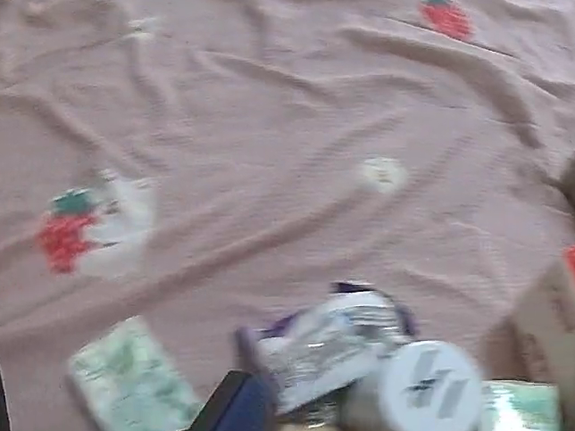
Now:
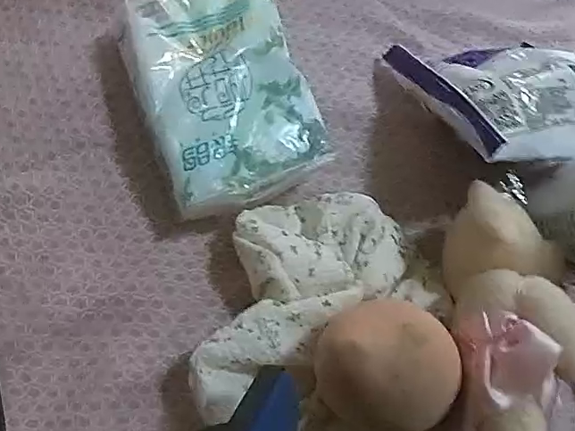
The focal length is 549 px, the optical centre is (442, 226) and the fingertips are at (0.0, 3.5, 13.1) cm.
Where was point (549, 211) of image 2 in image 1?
[350, 422]
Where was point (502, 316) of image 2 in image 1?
out of view
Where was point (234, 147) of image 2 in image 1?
out of view
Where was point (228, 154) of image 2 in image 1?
out of view
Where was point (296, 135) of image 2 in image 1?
[182, 417]
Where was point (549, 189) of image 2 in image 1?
[347, 406]
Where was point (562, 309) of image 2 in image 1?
out of view
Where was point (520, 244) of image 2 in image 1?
out of view
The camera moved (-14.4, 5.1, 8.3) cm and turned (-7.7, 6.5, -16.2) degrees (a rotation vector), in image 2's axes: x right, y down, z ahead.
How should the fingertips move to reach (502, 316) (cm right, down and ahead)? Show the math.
Same point in image 1: out of view, so can't triangulate
Estimated depth ≈ 16.2 cm
Right of the camera = (x − centre x) × depth ÷ focal length = (502 − 442) × 16.2 ÷ 549 = 1.8 cm
Down from the camera = (y − centre y) × depth ÷ focal length = (316 − 226) × 16.2 ÷ 549 = 2.7 cm
Offset = (right, down, depth) − fingertips = (1.8, 2.7, 16.2) − (0.0, 3.5, 13.1) = (1.8, -0.8, 3.1) cm
Is that point where the fingertips would close? no
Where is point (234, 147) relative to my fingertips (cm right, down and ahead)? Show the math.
Same point in image 1: out of view, so can't triangulate
Estimated depth ≈ 15.7 cm
Right of the camera ≈ -6.3 cm
Down from the camera ≈ -2.4 cm
Offset = (right, down, depth) − fingertips = (-6.3, -2.4, 15.7) − (0.0, 3.5, 13.1) = (-6.3, -5.9, 2.6) cm
Is that point where the fingertips would close? no
